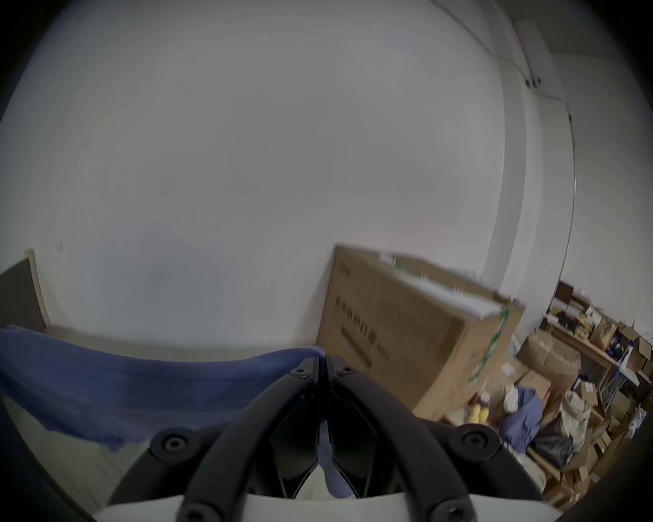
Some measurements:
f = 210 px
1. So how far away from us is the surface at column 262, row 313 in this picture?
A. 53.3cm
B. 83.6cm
B
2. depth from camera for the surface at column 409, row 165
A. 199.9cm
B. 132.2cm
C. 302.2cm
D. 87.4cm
D
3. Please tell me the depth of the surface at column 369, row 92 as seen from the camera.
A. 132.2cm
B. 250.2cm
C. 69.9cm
C
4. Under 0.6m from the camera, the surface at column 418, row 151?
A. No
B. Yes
A
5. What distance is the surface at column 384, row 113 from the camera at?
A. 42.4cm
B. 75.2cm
B
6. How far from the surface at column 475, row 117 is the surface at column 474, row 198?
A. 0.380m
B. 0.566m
B
